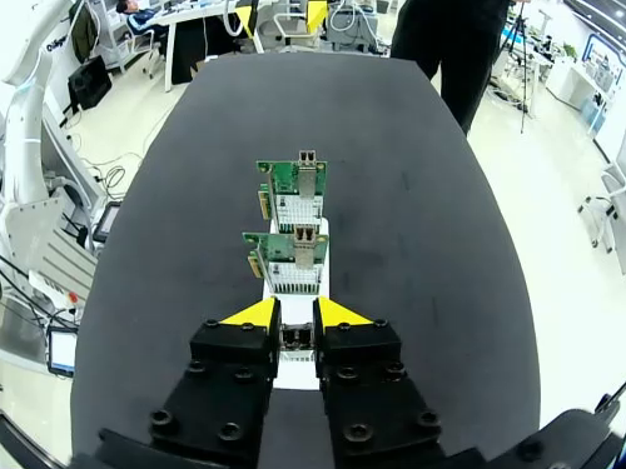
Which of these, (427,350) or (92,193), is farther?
(92,193)

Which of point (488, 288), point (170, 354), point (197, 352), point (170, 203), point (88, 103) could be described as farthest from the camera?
point (88, 103)

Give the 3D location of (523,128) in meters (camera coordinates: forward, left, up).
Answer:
(1.840, -2.115, 0.969)

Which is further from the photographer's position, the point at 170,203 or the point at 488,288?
the point at 170,203

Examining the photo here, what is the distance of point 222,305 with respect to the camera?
1.015ft

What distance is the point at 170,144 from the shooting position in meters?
0.460

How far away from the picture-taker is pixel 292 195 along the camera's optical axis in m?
0.266

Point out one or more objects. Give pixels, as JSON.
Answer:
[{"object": "module", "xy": [297, 342]}]

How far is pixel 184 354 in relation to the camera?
10.79 inches

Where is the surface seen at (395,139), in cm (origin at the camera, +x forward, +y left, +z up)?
(45.9, -15.6, 17.6)

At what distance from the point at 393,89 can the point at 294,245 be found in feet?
1.807

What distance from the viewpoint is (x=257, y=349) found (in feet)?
0.252

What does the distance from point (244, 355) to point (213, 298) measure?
262 millimetres

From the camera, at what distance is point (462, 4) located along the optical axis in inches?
20.47

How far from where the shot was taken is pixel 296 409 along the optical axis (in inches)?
9.81

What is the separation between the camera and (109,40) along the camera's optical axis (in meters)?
1.848

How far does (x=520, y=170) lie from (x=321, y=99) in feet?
6.214

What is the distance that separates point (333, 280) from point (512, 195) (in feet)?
5.731
